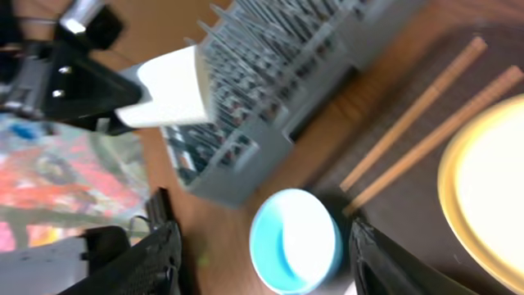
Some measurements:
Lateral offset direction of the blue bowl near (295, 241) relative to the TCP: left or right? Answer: right
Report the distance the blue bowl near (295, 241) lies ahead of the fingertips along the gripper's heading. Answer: approximately 0.202m
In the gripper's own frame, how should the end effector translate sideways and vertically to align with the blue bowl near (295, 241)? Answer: right 0.048m / down 0.195m
